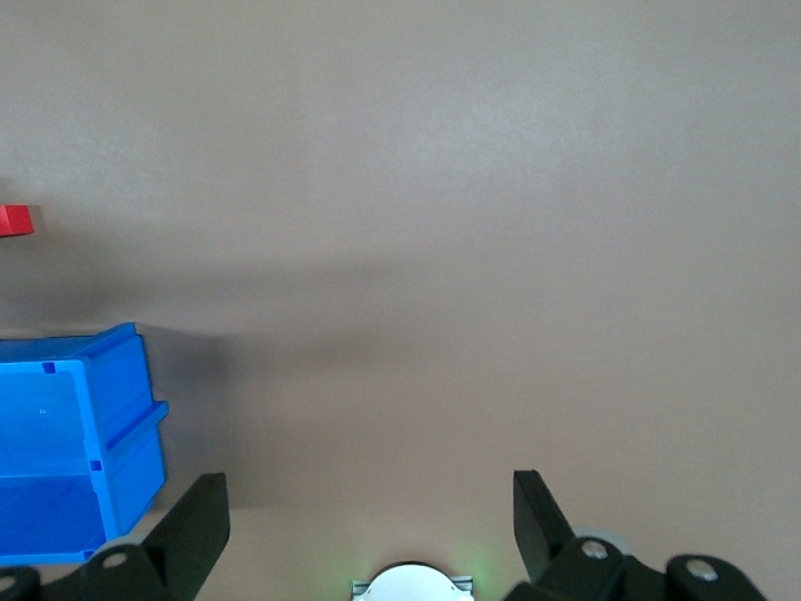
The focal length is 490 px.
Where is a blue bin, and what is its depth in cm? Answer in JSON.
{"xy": [120, 431], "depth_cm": 58.8}
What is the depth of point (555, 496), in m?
0.702
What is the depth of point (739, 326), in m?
0.631
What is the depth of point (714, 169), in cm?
58.4
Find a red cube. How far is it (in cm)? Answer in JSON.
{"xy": [16, 219], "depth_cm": 60.6}
